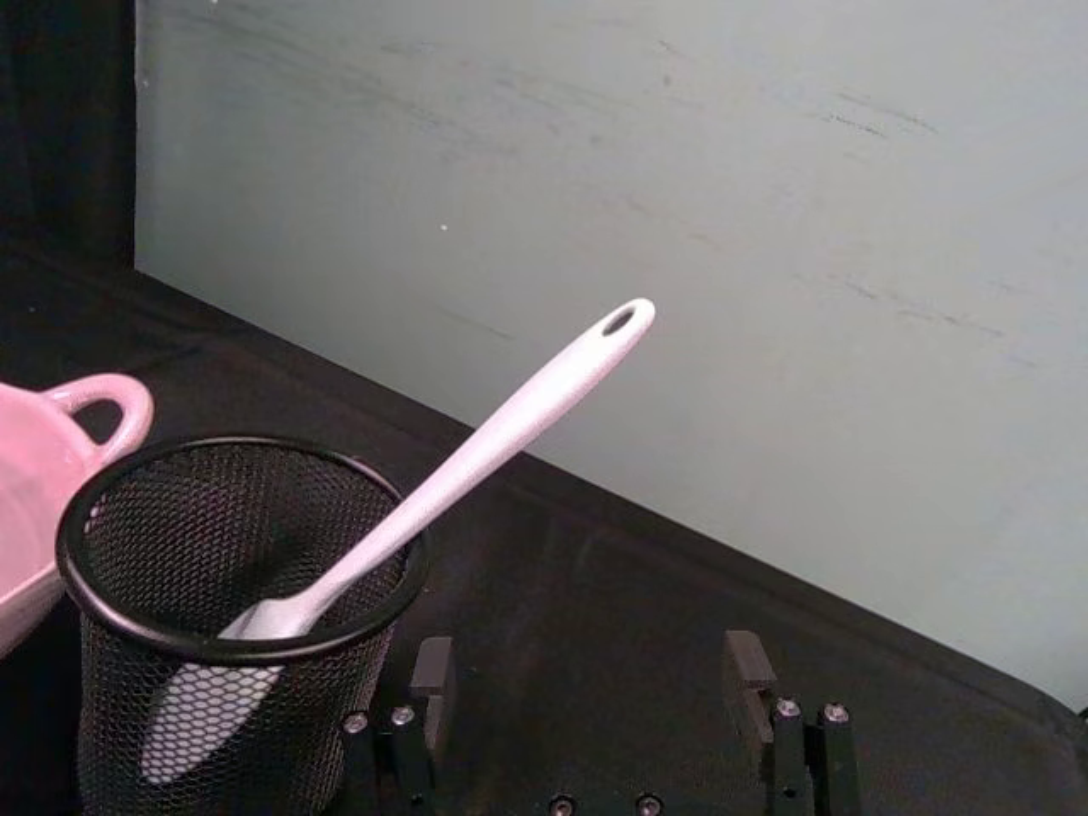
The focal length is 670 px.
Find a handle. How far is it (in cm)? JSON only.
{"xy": [583, 364], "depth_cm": 18.2}
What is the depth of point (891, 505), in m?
0.692
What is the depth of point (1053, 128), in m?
0.541
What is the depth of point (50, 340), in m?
0.394
